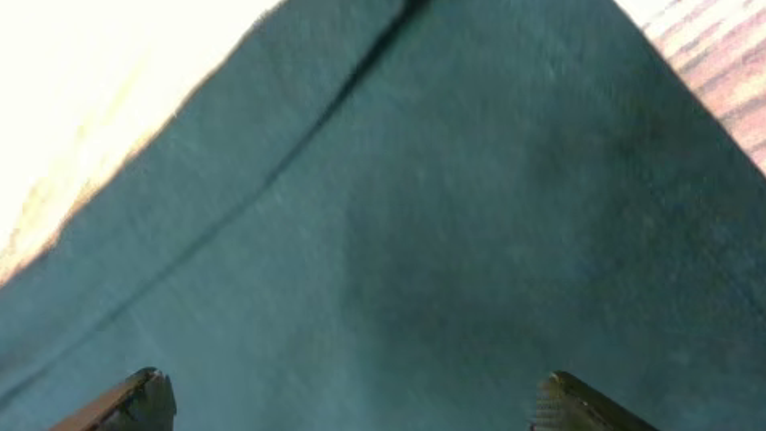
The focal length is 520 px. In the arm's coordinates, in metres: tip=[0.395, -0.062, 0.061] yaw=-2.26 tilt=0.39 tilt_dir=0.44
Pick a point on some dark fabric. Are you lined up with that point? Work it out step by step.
Dark fabric: pixel (444, 208)
Spot straight below the gripper: (433, 267)
Error right in the picture ~ 0.003 m
Error up in the picture ~ 0.019 m
Picture right, in the arm's axes = (cos(yaw), sin(yaw)) = (cos(-2.26), sin(-2.26)) = (-0.636, -0.772)
Picture up, in the arm's axes = (-sin(yaw), cos(yaw)) = (0.772, -0.636)
Move = error right * picture right + error up * picture up = 0.003 * (-0.636, -0.772) + 0.019 * (0.772, -0.636) = (0.013, -0.014) m
Goal = tip + move = (0.395, -0.062) + (0.013, -0.014) = (0.408, -0.076) m
Distance to move = sqrt(0.013**2 + (-0.014)**2) = 0.019 m
Lined up (within 0.02 m)? 0.019 < 0.02, so yes
